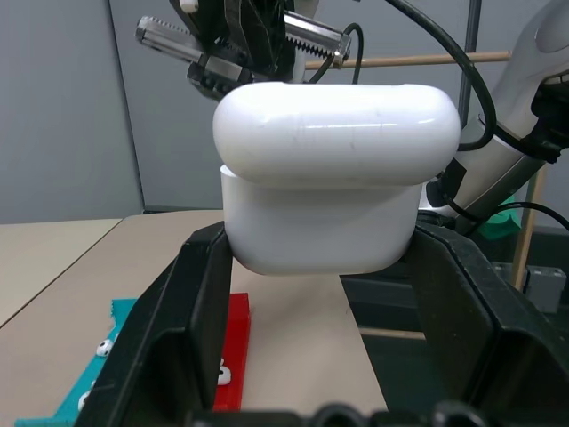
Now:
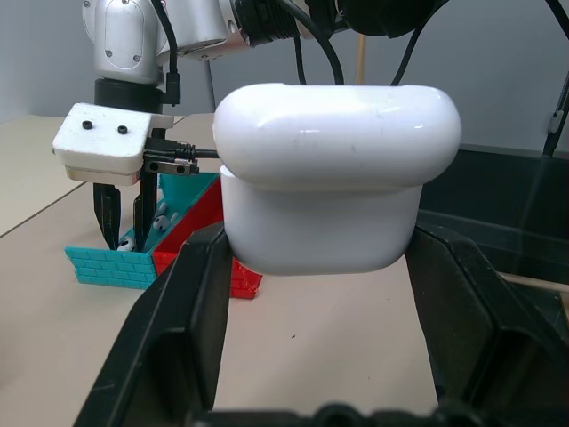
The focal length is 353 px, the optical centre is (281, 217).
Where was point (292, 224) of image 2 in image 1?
moved
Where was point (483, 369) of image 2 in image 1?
on the gripper
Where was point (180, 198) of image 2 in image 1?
hidden
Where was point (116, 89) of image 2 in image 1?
moved
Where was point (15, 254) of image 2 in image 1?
out of view
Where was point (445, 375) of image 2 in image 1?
on the gripper
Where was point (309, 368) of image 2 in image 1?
out of view
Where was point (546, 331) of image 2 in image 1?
on the gripper
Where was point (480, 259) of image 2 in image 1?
on the gripper
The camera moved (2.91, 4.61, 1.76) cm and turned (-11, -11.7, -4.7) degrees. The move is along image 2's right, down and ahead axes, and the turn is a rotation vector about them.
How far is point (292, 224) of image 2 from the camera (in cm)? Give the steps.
In image 1: it moved, so can't triangulate
Depth ≈ 8.3 cm
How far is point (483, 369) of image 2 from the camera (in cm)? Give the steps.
In image 1: it moves with the camera, so can't triangulate
Depth ≈ 6.2 cm
